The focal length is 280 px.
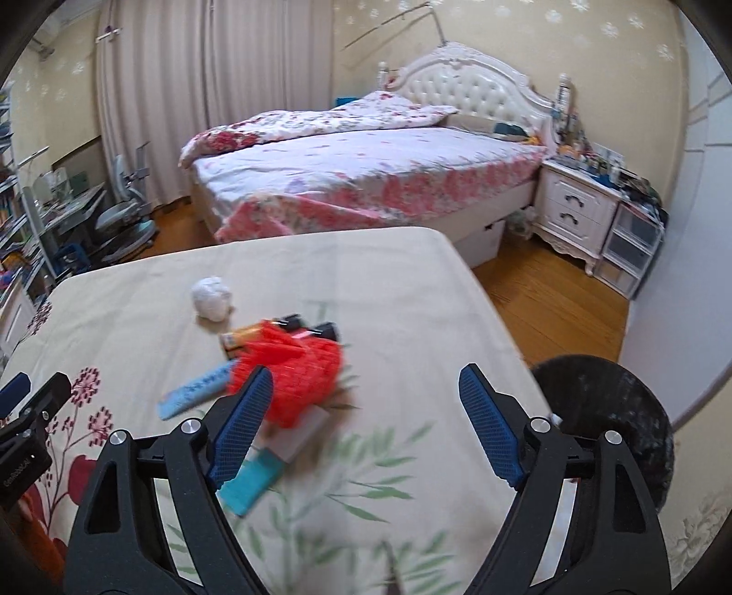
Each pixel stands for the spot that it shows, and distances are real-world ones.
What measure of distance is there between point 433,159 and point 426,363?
0.836m

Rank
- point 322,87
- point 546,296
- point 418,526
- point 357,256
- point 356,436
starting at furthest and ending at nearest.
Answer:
point 322,87 → point 546,296 → point 357,256 → point 356,436 → point 418,526

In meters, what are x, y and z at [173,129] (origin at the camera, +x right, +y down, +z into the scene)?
(-1.780, -1.528, 1.800)

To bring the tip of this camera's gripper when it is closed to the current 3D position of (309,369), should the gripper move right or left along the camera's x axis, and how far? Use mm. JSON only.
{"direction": "left", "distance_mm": 35}

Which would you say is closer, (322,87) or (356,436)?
(356,436)

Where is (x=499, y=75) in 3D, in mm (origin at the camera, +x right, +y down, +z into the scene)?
(986, -1641, 1448)

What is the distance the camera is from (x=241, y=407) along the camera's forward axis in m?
0.081

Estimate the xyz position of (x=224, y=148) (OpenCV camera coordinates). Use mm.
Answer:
(-637, -658, 1024)

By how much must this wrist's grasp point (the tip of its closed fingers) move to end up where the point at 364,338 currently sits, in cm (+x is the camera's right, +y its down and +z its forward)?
(-0.3, 0.0, 10.9)

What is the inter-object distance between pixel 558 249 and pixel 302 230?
1620 millimetres

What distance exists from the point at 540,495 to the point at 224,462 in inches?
3.28

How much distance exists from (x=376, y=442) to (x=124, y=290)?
39.2cm

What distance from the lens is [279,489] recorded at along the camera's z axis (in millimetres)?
140

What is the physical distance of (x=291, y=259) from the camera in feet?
1.092

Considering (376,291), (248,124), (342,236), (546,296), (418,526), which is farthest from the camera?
(248,124)

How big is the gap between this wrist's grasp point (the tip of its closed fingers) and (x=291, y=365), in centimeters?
5.5

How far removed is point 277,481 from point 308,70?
132.00 inches

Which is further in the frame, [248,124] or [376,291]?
[248,124]

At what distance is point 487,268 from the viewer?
4.585ft

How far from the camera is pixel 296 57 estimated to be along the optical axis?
2.092 meters

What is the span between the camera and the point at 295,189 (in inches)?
22.88

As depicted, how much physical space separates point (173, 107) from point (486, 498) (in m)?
3.019

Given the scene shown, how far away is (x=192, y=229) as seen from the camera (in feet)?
6.061

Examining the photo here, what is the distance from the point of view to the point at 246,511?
125mm

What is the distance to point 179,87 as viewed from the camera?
1.588 meters

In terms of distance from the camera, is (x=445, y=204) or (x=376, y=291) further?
(x=445, y=204)

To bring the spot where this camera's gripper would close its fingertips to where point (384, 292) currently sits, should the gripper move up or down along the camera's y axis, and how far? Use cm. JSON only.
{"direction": "up", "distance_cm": 4.0}
